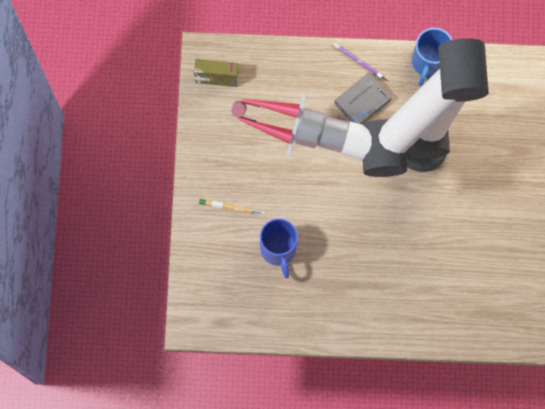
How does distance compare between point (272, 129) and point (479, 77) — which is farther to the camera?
point (272, 129)

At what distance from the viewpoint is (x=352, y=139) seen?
2.52 metres

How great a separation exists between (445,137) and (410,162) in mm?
118

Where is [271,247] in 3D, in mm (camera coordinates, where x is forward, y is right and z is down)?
(2806, -2, 84)

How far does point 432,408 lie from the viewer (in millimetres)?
3393

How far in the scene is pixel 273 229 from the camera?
2.80 metres

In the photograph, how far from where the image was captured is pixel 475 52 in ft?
7.77

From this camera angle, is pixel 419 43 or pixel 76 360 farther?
pixel 76 360

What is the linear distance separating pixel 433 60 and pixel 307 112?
1.521ft

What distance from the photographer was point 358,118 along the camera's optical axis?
2.84m

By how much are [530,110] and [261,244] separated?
0.62 m

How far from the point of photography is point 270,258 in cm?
275.0

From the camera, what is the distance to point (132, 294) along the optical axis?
345.3 cm

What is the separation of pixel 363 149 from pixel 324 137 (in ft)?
0.23

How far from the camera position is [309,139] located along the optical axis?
8.298ft

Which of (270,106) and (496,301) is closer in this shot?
(270,106)

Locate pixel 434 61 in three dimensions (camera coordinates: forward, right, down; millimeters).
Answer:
(2895, 326, -286)
